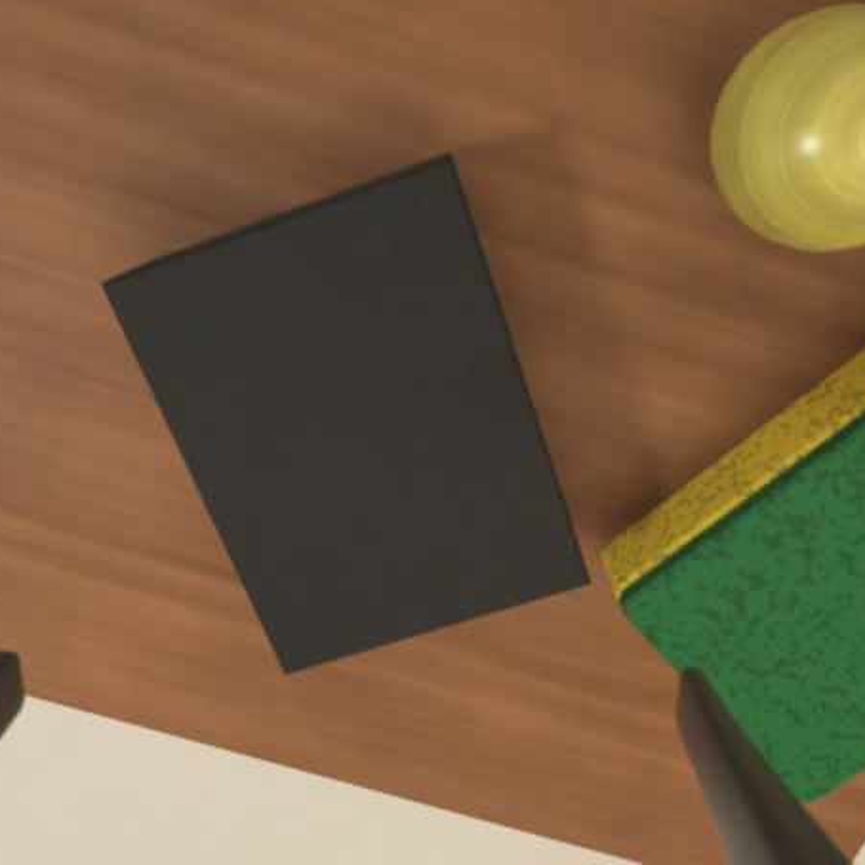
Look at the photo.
Teleop check — nudging the hand 20 centimetres forward, would it still be short of the sponge located at (x=864, y=542)? Return JSON. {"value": false}
Which gripper-frame move puts the fingers right at the ball located at (x=841, y=126)? Give it in cm. Return JSON. Use signs: + is right and up and forward. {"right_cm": 7.5, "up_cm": 6.3, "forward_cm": 6.0}
If the end effector travels 4 centimetres straight along where it's pointed, does it stop short of the box located at (x=355, y=416)? Return JSON. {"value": true}
Looking at the image, is the sponge located at (x=864, y=542) situated on the gripper's left or right? Return JSON. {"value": "right"}
Please tell me the depth of the surface at (x=366, y=140) as seen from the camera. Give it in cm. Return JSON. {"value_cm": 17.8}
How far above or below the gripper's pointing line does the box located at (x=355, y=416) sit in the in-hand camera? Give it in cm. Return JSON. Positive means up. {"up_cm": 1.0}
